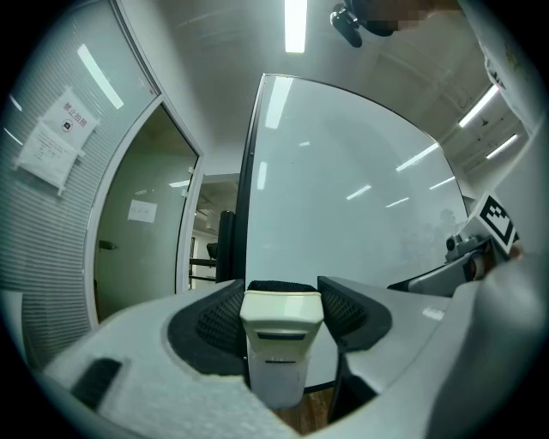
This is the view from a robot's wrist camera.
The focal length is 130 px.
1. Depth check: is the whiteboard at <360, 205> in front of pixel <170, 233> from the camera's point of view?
Yes.
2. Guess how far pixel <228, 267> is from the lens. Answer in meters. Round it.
0.16
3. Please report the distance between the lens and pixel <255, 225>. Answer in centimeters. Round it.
19
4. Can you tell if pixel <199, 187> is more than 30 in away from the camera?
Yes.
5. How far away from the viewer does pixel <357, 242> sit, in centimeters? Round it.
20
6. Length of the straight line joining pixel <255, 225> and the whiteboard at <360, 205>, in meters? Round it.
0.20
